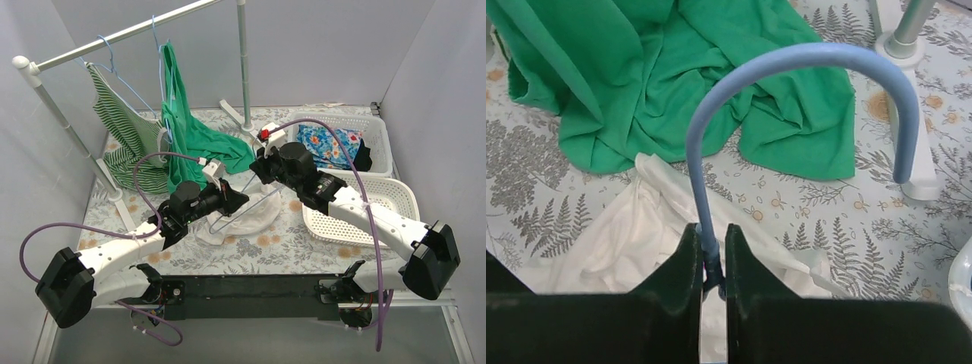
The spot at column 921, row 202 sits 0.374 metres from the camera.
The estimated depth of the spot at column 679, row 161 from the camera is 0.405 metres.
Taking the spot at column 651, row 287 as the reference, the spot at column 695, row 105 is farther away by 0.302 metres.
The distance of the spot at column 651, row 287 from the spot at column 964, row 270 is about 0.252 metres.
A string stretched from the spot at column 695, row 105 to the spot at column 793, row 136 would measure 0.115 metres.
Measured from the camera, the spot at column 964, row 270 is 0.247 metres away.
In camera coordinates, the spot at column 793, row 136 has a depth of 0.399 metres.
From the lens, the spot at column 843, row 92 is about 0.397 metres away.
